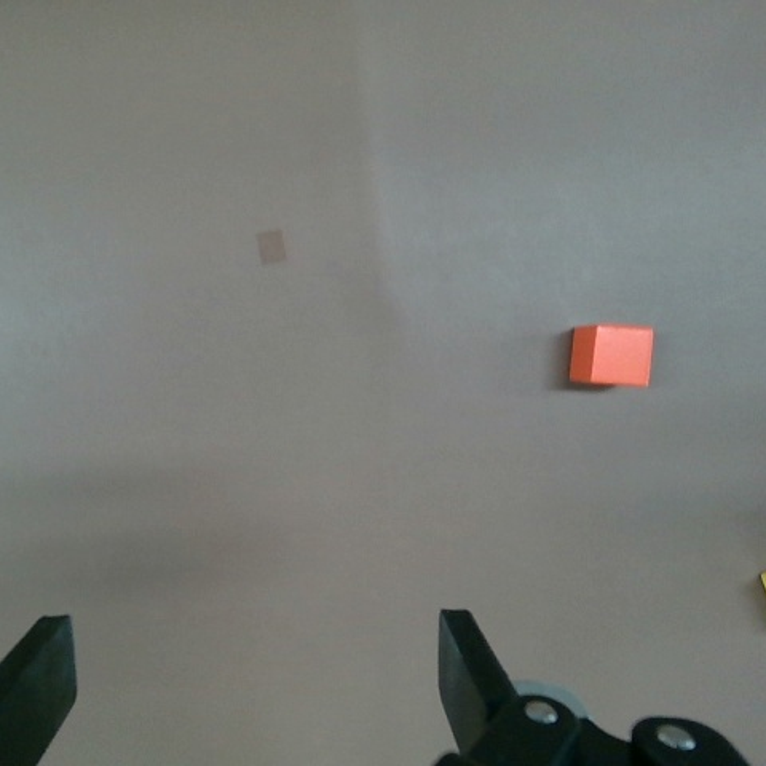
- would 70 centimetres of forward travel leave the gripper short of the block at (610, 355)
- no
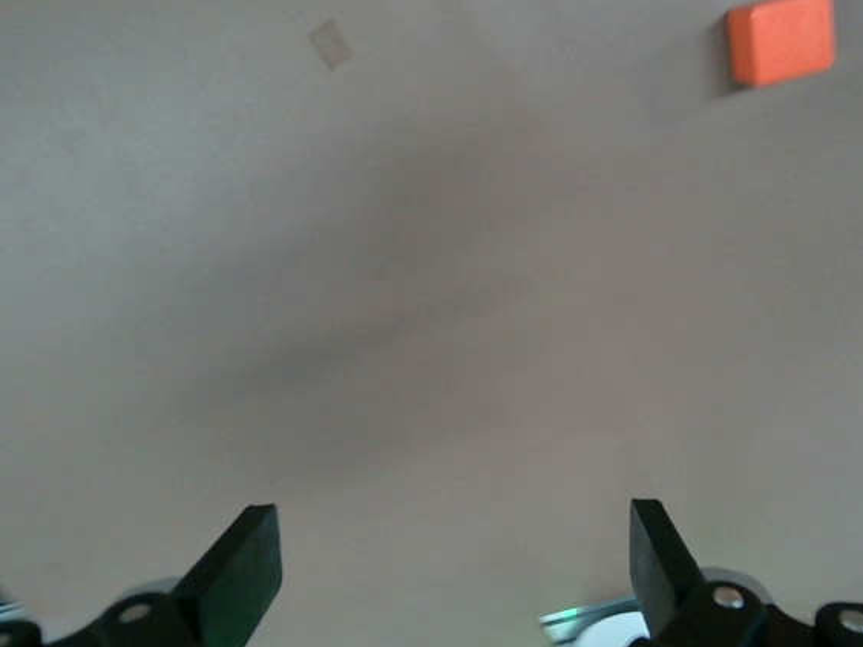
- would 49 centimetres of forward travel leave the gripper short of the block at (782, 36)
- no
